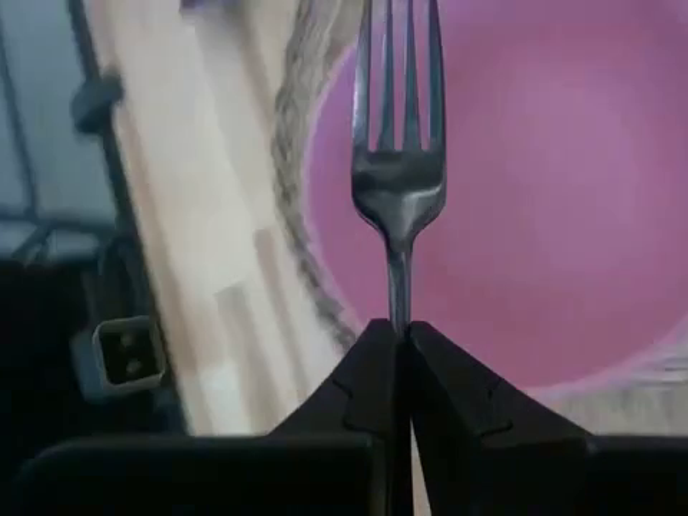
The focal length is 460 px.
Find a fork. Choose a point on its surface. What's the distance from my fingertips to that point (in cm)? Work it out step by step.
Where the fingertips would meet: pixel (402, 340), depth ≈ 10.9 cm
Fork: pixel (399, 174), depth ≈ 9.9 cm
Forward = object depth − fingertip depth = 9.9 − 10.9 = -1.0 cm
Right of the fingertips ≈ -0.2 cm
Down from the fingertips ≈ -3.7 cm
Distance = √(forward² + right² + down²) = √((-1.0)² + (-0.2)² + (-3.7)²) = 3.8 cm
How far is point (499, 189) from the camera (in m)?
0.213
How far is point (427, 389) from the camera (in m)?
0.081
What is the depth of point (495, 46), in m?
0.193
